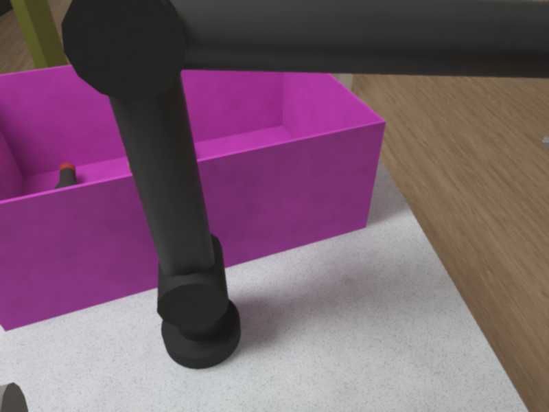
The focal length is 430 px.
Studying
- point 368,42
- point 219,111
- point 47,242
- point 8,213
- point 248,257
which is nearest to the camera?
point 368,42

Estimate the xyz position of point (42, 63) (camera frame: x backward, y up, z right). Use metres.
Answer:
(-1.948, 0.649, -1.059)

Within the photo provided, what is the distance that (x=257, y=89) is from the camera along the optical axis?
975 millimetres

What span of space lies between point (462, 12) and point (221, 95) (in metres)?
0.67

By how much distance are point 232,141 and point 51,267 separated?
528 mm

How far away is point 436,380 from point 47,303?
1.808ft

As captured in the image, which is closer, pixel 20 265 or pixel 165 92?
pixel 165 92

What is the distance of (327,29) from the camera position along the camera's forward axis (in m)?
0.33

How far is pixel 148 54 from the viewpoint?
0.31 m

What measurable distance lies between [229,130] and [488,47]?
72.6cm

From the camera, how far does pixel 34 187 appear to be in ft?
2.87

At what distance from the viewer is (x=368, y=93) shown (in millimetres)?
2675

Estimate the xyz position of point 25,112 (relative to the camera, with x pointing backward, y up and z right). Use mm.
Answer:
(-823, 180, -480)

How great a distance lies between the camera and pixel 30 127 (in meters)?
0.84

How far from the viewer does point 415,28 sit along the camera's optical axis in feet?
1.09

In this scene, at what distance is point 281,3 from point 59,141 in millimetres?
720

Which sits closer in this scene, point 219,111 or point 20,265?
point 20,265

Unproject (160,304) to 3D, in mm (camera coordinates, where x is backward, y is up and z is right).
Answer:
(-486, -112, -129)

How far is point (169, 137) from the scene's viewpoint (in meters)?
0.37

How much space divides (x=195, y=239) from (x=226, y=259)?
0.25 metres

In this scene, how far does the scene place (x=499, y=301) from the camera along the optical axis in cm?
146.9

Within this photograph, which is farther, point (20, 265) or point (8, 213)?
point (20, 265)

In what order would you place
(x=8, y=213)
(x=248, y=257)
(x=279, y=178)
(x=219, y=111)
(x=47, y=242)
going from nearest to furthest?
(x=8, y=213)
(x=47, y=242)
(x=279, y=178)
(x=248, y=257)
(x=219, y=111)
